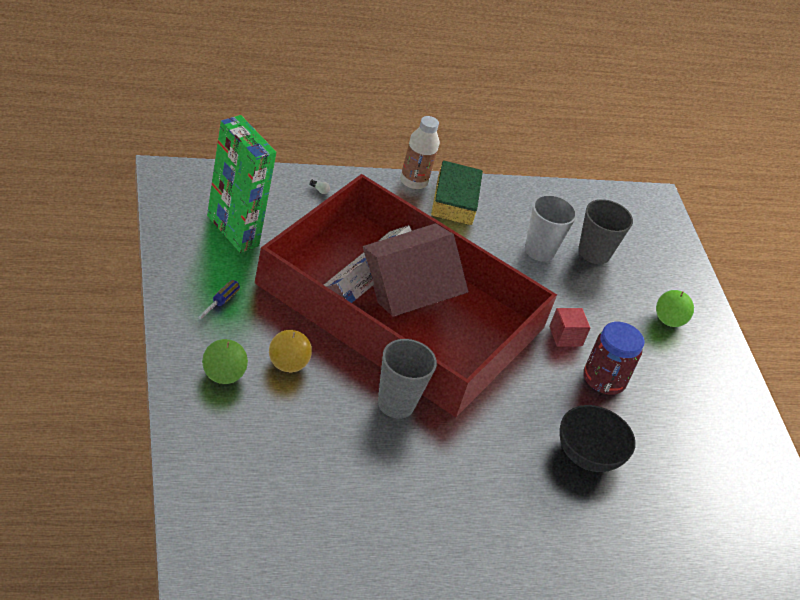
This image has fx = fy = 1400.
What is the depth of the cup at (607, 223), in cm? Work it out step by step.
Actual span ≈ 10.6 cm
Edges: (599, 263), (612, 201)
Span in pixels = √((612 - 599)² + (263 - 201)²) = 63 px
Distance from the camera = focal length × actual span / span in pixels = 1400 × 10.6 / 63 = 235.6 cm
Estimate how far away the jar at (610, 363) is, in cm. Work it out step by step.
Actual span ≈ 11.2 cm
Edges: (598, 391), (629, 324)
Span in pixels = √((629 - 598)² + (391 - 324)²) = 74 px
Distance from the camera = focal length × actual span / span in pixels = 1400 × 11.2 / 74 = 211.9 cm
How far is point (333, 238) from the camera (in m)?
2.25
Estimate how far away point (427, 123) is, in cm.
231.8
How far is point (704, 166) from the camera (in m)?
3.70
